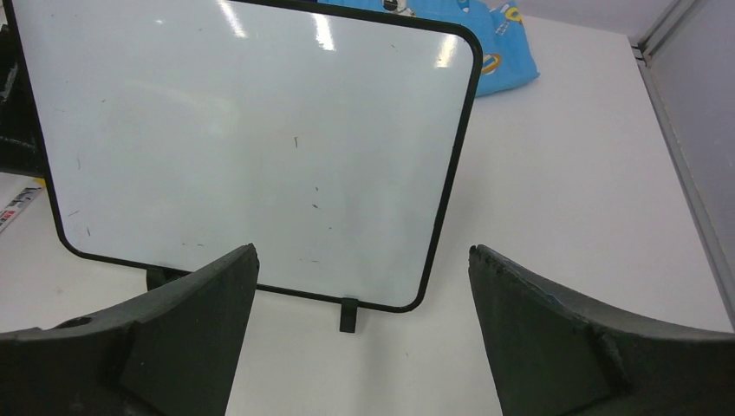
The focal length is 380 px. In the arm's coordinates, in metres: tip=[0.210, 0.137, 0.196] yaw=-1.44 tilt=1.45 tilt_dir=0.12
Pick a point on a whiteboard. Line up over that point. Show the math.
Whiteboard: at (251, 123)
Where the gripper would land: (345, 349)
Offset right in the picture ~ -0.071 m
Offset up in the picture ~ 0.115 m
Picture right, in the arm's axes = (cos(yaw), sin(yaw)) = (cos(-1.44), sin(-1.44)) = (0.130, -0.991)
Picture up, in the arm's axes = (-sin(yaw), cos(yaw)) = (0.991, 0.130)
Move = offset right * picture right + offset up * picture up = -0.071 * (0.130, -0.991) + 0.115 * (0.991, 0.130) = (0.105, 0.085) m
Target = tip + move = (0.210, 0.137) + (0.105, 0.085) = (0.315, 0.222) m
Distance to move = sqrt(0.105**2 + 0.085**2) = 0.135 m
Lined up before the move (within 0.02 m)? 0.135 >= 0.02, so no
